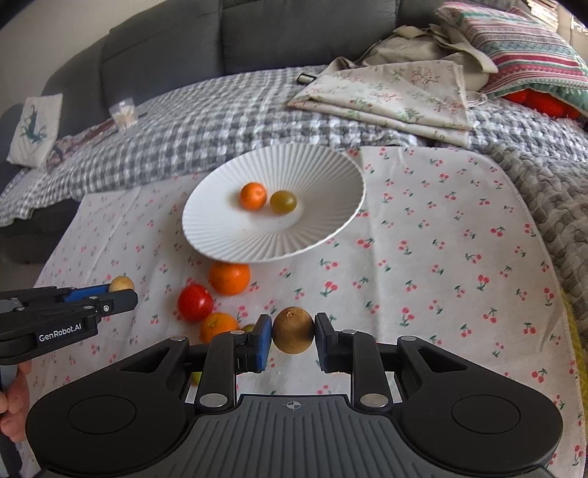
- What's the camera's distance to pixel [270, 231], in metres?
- Around 0.314 metres.
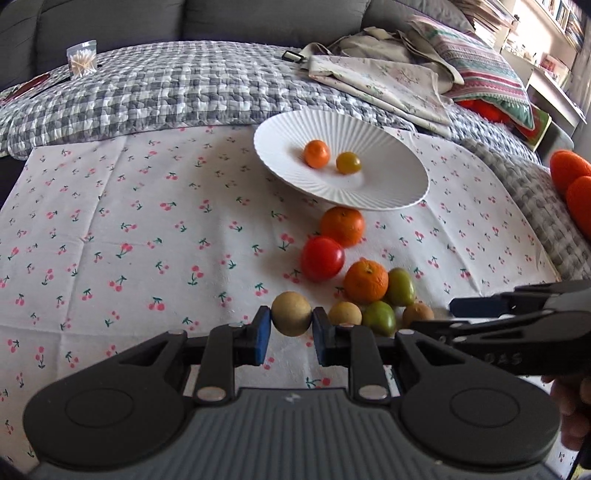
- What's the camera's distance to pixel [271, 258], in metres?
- Around 0.241 metres.
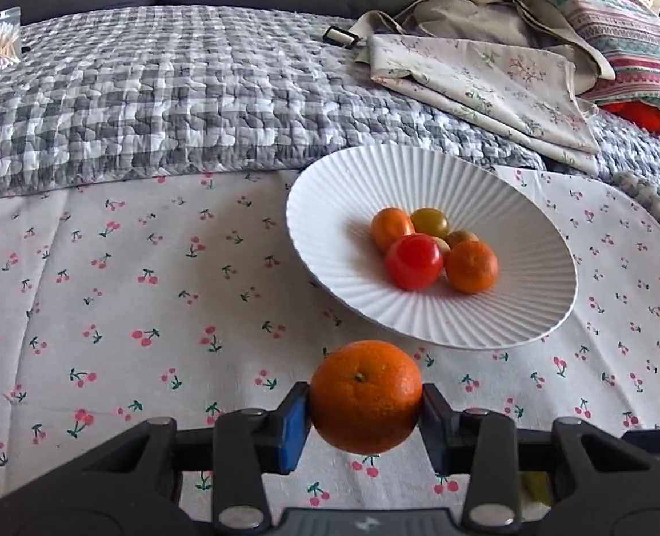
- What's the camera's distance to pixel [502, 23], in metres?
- Around 0.584 metres.
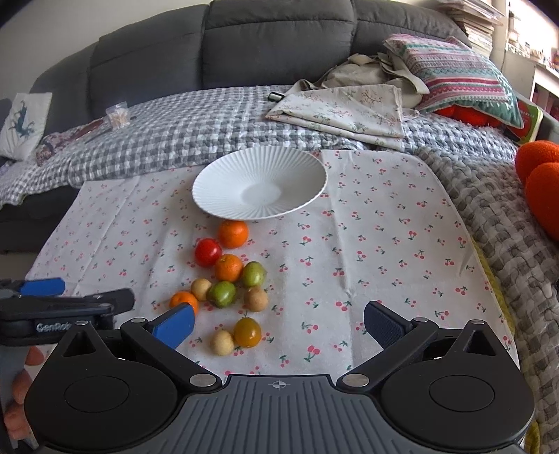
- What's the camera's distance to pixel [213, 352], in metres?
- Around 0.251 metres.
